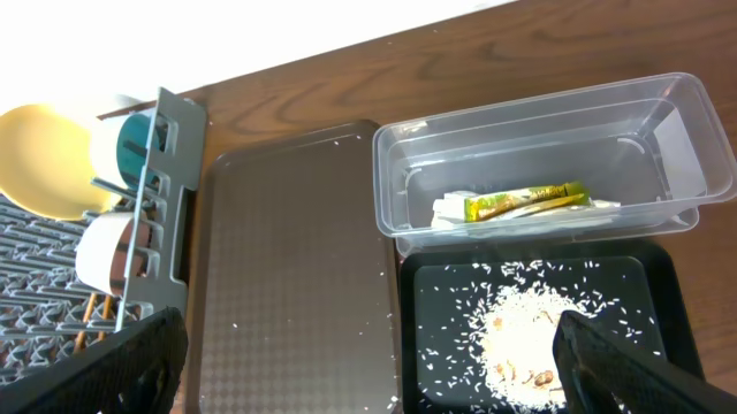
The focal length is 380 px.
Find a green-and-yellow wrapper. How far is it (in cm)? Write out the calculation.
Pixel: (487, 206)
Opposite edges: (464, 211), (584, 187)
Size in pixels = √((584 - 464)² + (211 - 187)²) = 122 px
Physical size ≈ 13.1 cm
Depth = focal length × physical size / size in pixels = 380 × 13.1 / 122 = 40.8 cm
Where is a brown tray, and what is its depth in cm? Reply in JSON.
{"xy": [295, 343], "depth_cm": 47.8}
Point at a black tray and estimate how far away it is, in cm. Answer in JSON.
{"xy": [636, 259], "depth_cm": 39.4}
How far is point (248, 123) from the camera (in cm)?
63.0
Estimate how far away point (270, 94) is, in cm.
63.7
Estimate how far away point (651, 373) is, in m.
0.06
